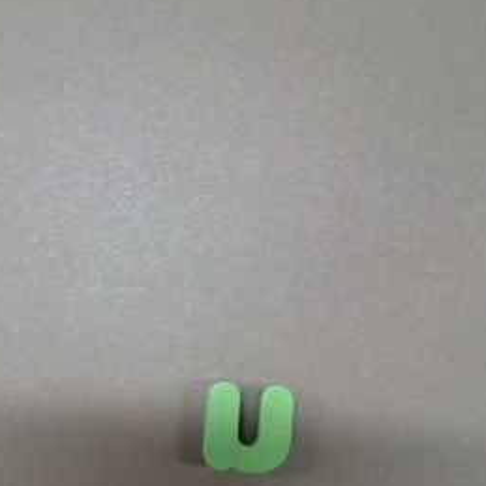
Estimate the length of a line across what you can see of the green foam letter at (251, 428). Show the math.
Actual size ≈ 2.3 cm
Endpoints: (206, 425), (292, 431)
Size in pixels = √((292 - 206)² + (431 - 425)²) = 86 px
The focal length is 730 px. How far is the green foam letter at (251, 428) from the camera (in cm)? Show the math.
Distance from the camera = focal length · actual size / size in pixels = 730 · 2.3 / 86 = 19.5 cm
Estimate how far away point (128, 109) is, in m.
0.207
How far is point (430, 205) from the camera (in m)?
0.206
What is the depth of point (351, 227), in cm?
20.6
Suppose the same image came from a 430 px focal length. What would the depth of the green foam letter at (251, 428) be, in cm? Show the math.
Distance from the camera = focal length · actual size / size in pixels = 430 · 2.3 / 86 = 11.5 cm
